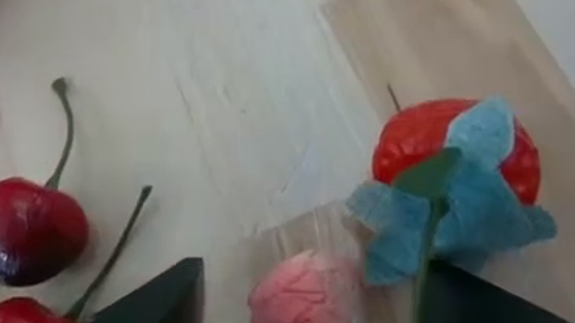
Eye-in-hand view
Of the spot at pixel column 448, row 283 and the spot at pixel column 109, row 21, the one farther from the camera is the spot at pixel column 109, row 21.
Weighing the spot at pixel column 173, row 112 against the spot at pixel column 553, row 309 for camera distance, the nearer is the spot at pixel column 553, row 309.
The depth of the spot at pixel column 561, row 168 is 12.5 cm.
The distance between the lens and the spot at pixel column 313, row 47 is 14.2 cm.
The estimated distance from the spot at pixel column 561, row 168 to the spot at pixel column 173, row 112 is 9.9 cm.
Relative to the camera, the spot at pixel column 338, row 72 sits at a depth of 13.9 cm.
A straight line from the spot at pixel column 448, row 283 to the spot at pixel column 553, row 309 would be 3.8 cm long.
